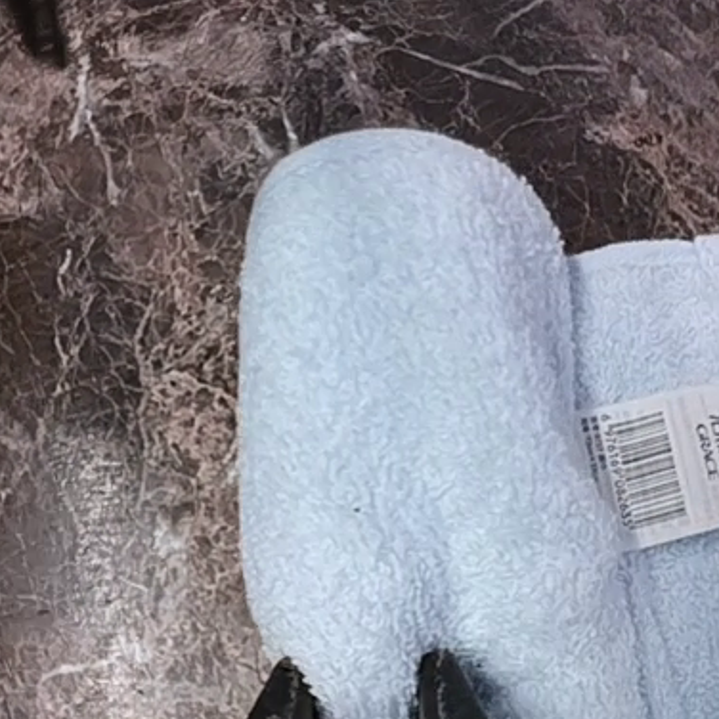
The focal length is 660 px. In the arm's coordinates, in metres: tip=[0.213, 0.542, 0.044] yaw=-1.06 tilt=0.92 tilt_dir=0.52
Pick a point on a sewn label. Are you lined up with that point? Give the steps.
Sewn label: pixel (679, 459)
Where the gripper would land, going straight down: (367, 679)
Offset right in the image ≈ 0.066 m
Offset up in the image ≈ 0.041 m
Image right, in the arm's axes = (cos(yaw), sin(yaw)) = (cos(-1.06), sin(-1.06)) = (0.489, -0.872)
Image up, in the arm's axes = (-sin(yaw), cos(yaw)) = (0.872, 0.489)
Move = offset right × image right + offset up × image up = 0.066 × (0.489, -0.872) + 0.041 × (0.872, 0.489) = (0.068, -0.038) m
New position = tip + move = (0.213, 0.542) + (0.068, -0.038) = (0.281, 0.504) m
Length of the move = √(0.068² + (-0.038)²) = 0.078 m
Lined up (within 0.02 m)? 0.078 ≥ 0.02, so no
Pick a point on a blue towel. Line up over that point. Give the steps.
Blue towel: pixel (429, 350)
Where the gripper would land, going straight down: (367, 679)
Offset right in the image ≈ 0.010 m
Offset up in the image ≈ 0.048 m
Image right, in the arm's axes = (cos(yaw), sin(yaw)) = (cos(-1.06), sin(-1.06)) = (0.489, -0.872)
Image up, in the arm's axes = (-sin(yaw), cos(yaw)) = (0.872, 0.489)
Move = offset right × image right + offset up × image up = 0.010 × (0.489, -0.872) + 0.048 × (0.872, 0.489) = (0.047, 0.015) m
New position = tip + move = (0.213, 0.542) + (0.047, 0.015) = (0.260, 0.557) m
Length of the move = √(0.047² + 0.015²) = 0.049 m
Lined up to begin with (within 0.02 m)? 0.049 ≥ 0.02, so no
